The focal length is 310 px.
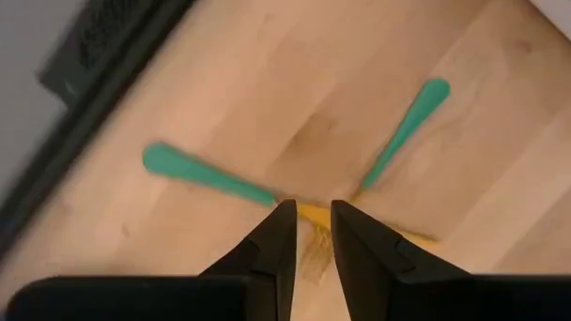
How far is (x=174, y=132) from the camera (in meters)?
0.219

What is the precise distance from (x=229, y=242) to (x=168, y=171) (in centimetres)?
7.0

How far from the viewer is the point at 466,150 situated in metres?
0.223

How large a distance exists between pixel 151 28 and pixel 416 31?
17.8 centimetres

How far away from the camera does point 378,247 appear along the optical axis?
0.232 ft

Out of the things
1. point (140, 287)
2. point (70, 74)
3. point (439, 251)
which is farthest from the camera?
point (439, 251)

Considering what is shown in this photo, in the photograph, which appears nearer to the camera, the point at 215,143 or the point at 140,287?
the point at 140,287

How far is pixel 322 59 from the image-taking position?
0.213m

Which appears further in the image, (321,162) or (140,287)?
(321,162)

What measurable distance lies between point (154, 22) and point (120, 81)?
45 millimetres

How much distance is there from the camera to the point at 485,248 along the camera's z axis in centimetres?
23.4

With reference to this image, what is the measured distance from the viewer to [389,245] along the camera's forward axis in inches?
2.84

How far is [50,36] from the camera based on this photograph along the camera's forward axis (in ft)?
0.674

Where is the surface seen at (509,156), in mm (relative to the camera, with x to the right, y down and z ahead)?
(167, -3, 224)

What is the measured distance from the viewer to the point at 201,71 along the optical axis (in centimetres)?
21.3

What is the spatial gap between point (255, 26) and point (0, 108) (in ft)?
0.609

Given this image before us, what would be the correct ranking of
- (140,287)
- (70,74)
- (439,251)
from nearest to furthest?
(140,287), (70,74), (439,251)

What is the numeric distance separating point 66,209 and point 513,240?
1.125ft

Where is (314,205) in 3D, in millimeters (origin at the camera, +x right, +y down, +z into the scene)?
(21, 33, 228)

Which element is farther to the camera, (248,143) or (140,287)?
(248,143)

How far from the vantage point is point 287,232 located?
0.081 metres

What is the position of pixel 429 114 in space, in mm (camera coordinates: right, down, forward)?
(104, -34, 219)
